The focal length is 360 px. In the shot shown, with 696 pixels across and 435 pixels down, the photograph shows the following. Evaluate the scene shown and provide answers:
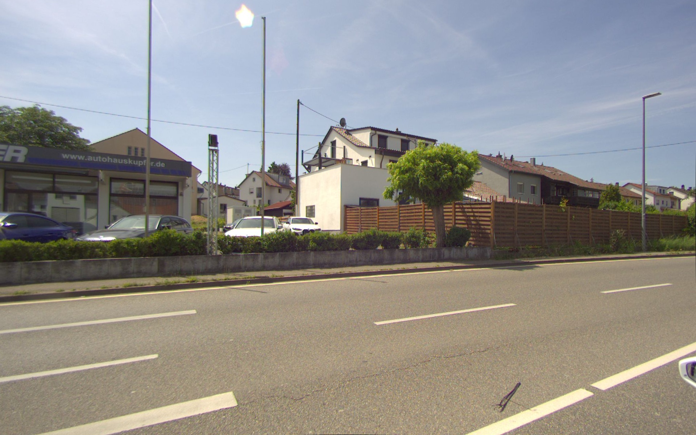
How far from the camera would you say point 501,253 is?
13807 millimetres

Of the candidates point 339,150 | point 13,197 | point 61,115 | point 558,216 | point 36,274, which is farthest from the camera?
point 61,115

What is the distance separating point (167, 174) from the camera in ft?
60.6

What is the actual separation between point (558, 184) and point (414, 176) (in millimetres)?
43079

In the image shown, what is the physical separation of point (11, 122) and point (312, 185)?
29.2 metres

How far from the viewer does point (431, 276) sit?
9.34 m

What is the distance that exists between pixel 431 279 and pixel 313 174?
751 inches

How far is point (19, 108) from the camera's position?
114 feet

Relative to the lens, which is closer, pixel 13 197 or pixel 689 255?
pixel 689 255

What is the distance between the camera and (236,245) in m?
9.90

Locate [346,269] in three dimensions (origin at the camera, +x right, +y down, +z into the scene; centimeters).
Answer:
(-11, 128, 959)

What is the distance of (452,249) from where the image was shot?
43.3ft

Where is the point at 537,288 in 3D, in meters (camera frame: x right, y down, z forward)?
(4.20, 1.46, 8.01)

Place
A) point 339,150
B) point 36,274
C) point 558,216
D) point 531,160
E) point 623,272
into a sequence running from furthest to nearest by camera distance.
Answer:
point 531,160 → point 339,150 → point 558,216 → point 623,272 → point 36,274

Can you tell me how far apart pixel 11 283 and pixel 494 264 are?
12.6m

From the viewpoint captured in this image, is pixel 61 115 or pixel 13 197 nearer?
pixel 13 197

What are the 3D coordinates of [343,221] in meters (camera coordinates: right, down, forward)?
(-0.50, 0.11, 23.52)

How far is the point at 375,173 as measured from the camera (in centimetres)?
2516

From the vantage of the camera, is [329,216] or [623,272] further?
[329,216]

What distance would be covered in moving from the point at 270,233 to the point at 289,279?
7.12 feet

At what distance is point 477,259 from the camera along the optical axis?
12.3 metres

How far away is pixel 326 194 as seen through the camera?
82.2 feet

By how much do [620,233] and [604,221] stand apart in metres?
1.28
